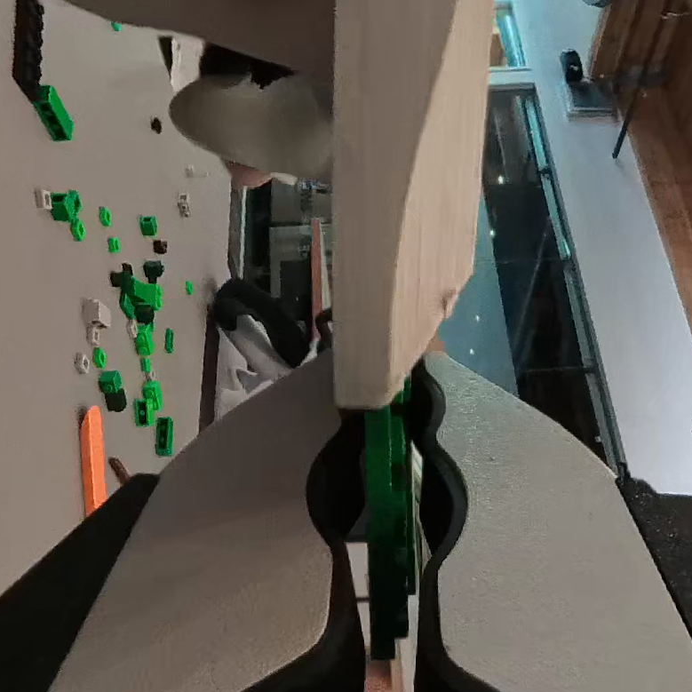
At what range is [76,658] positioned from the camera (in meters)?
0.070

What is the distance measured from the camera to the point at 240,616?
2.88 inches

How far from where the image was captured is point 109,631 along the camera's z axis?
0.072 m

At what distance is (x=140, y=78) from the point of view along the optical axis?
0.507m

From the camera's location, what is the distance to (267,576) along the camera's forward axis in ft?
0.257
